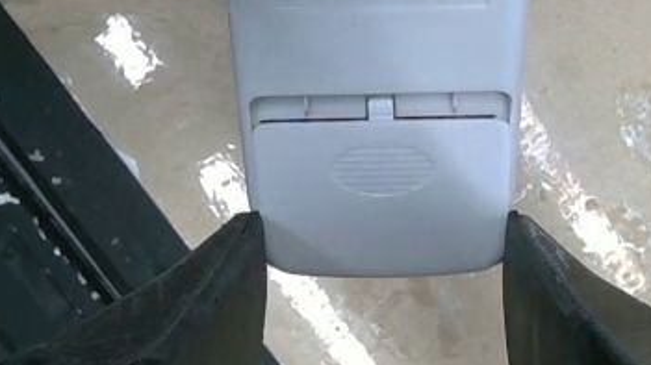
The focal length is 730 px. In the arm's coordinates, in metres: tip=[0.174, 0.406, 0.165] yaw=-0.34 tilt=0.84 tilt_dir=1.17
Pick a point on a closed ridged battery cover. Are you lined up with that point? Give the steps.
Closed ridged battery cover: pixel (382, 173)
Spot straight below the gripper: (386, 230)
Error right in the image ≈ -0.002 m
Error up in the image ≈ 0.013 m
Image right, in the arm's axes = (cos(yaw), sin(yaw)) = (cos(-0.34), sin(-0.34)) = (0.943, -0.333)
Image up, in the arm's axes = (-sin(yaw), cos(yaw)) = (0.333, 0.943)
Move = error right × image right + error up × image up = -0.002 × (0.943, -0.333) + 0.013 × (0.333, 0.943) = (0.002, 0.013) m
Goal = tip + move = (0.174, 0.406) + (0.002, 0.013) = (0.176, 0.419) m
Distance to move = √(0.002² + 0.013²) = 0.013 m
Lined up (within 0.02 m)? 0.013 < 0.02, so yes
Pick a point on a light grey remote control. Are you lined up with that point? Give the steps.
Light grey remote control: pixel (379, 113)
Spot straight below the gripper: (386, 230)
Error right in the image ≈ -0.002 m
Error up in the image ≈ 0.024 m
Image right, in the arm's axes = (cos(yaw), sin(yaw)) = (cos(-0.34), sin(-0.34)) = (0.943, -0.333)
Image up, in the arm's axes = (-sin(yaw), cos(yaw)) = (0.333, 0.943)
Move = error right × image right + error up × image up = -0.002 × (0.943, -0.333) + 0.024 × (0.333, 0.943) = (0.006, 0.023) m
Goal = tip + move = (0.174, 0.406) + (0.006, 0.023) = (0.180, 0.429) m
Distance to move = √(0.006² + 0.023²) = 0.024 m
Lined up (within 0.02 m)? 0.024 ≥ 0.02, so no
